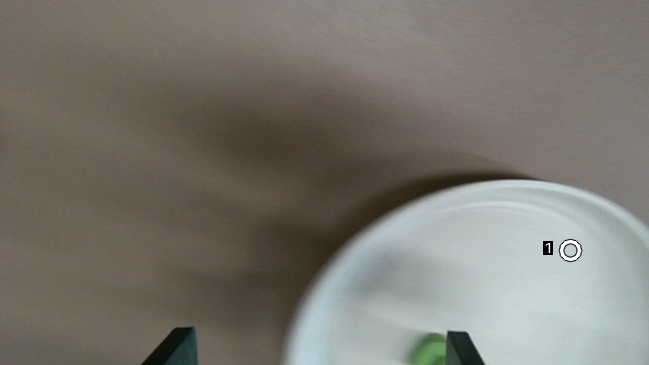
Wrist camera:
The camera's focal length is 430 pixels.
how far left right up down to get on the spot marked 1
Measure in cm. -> Right 12.2 cm, then up 2.0 cm.
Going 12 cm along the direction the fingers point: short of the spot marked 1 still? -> No.
